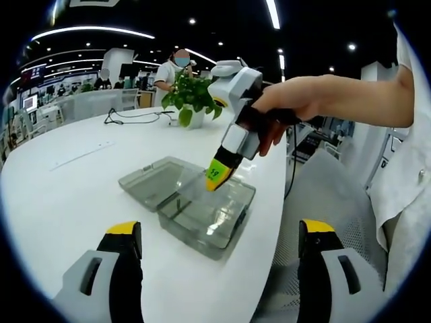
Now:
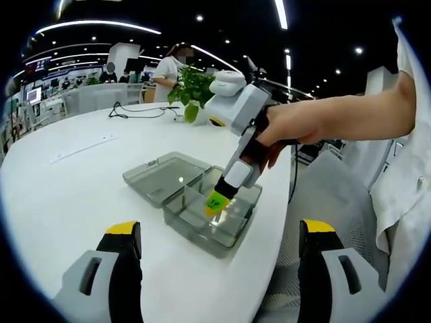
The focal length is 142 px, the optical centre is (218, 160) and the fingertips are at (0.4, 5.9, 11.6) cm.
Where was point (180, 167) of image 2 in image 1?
[174, 171]
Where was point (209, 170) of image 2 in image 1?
[203, 173]
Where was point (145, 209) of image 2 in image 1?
[141, 213]
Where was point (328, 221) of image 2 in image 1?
[327, 221]
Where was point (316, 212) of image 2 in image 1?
[313, 213]
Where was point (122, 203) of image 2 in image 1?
[118, 208]
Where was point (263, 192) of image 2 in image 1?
[257, 193]
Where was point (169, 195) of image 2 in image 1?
[163, 199]
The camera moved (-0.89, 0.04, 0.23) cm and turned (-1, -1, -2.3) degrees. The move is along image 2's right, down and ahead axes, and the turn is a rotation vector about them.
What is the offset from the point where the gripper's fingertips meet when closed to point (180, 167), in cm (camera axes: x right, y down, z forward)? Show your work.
Same point in image 1: (174, 171)
Lens distortion: small
With the camera's turn undone = (174, 171) rotated by (1, 1, 2.3) degrees = (176, 167)
Shift in x = 176 - 180 = -4 px, too small to triangulate
Estimated depth ≈ 31.4 cm
Right of the camera ≈ -8.7 cm
Down from the camera ≈ 1.5 cm
Offset = (right, down, depth) - fingertips = (-8.7, 1.5, 31.4) - (0.4, 5.9, 11.6) = (-9.1, -4.4, 19.8) cm
Would closing now pinch that exact spot? no
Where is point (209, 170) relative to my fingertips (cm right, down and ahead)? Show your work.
Same point in image 1: (203, 173)
Lens distortion: small
With the camera's turn undone = (203, 173) rotated by (1, 1, 2.3) degrees = (205, 170)
Shift in x = 205 - 209 = -4 px, too small to triangulate
Estimated depth ≈ 29.7 cm
Right of the camera = (x - centre x) * depth / focal length = (209 - 218) * 29.7 / 142 = -1.9 cm
Down from the camera = (y - centre y) * depth / focal length = (170 - 160) * 29.7 / 142 = 2.1 cm
Offset = (right, down, depth) - fingertips = (-1.9, 2.1, 29.7) - (0.4, 5.9, 11.6) = (-2.3, -3.8, 18.1) cm
Would closing now pinch that exact spot? no
